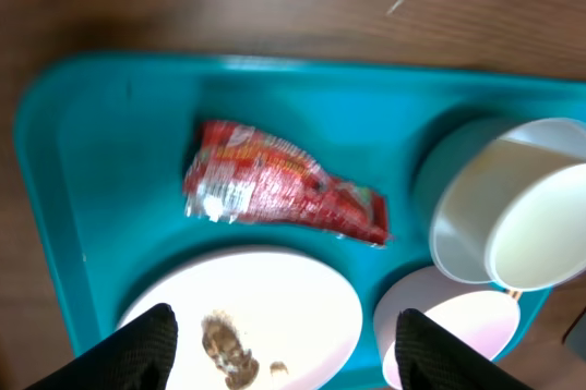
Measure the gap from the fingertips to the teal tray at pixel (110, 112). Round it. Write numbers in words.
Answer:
fifteen centimetres
